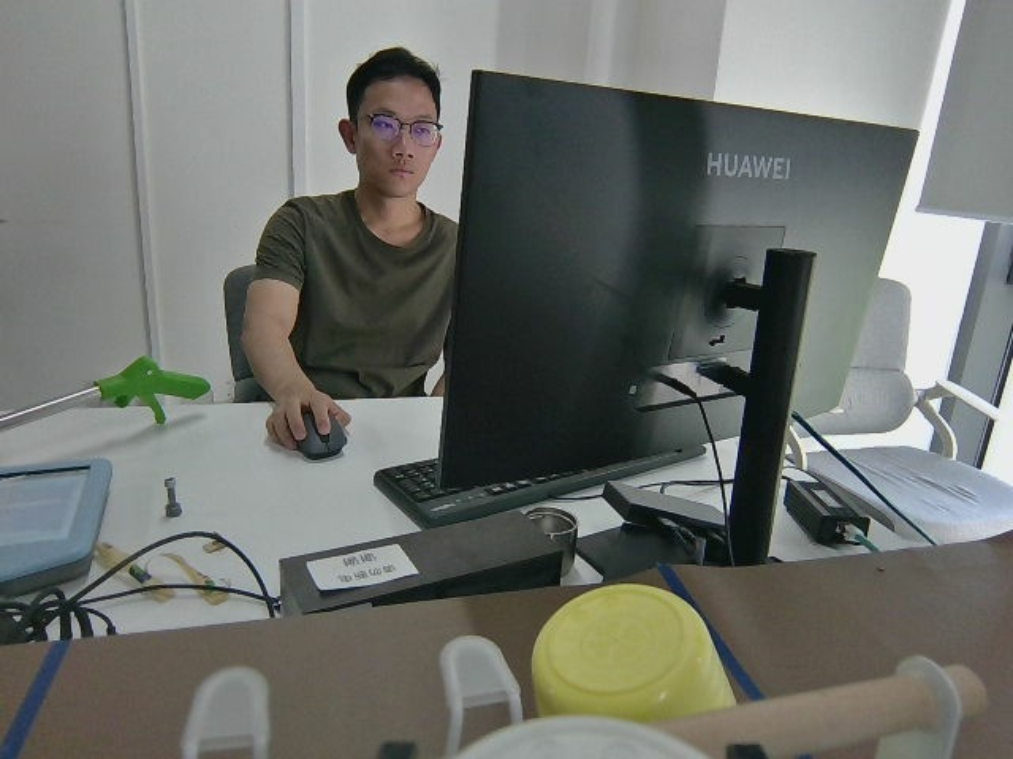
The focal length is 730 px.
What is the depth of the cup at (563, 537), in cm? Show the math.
Physical span: about 5.8 cm
Endpoints: (545, 506), (574, 556)
Span in pixels = sqrt((574 - 545)^2 + (556 - 506)^2) = 58 px
Distance = focal length * physical span / span in pixels = 730 * 5.8 / 58 = 73.0 cm
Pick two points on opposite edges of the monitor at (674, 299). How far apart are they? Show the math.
Physical span: about 31.1 cm
Endpoints: (660, 451), (694, 100)
Span in pixels = sqrt((694 - 660)^2 + (451 - 100)^2) = 353 px
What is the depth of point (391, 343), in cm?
146.9
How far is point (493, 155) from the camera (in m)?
0.50
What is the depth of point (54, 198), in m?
2.02
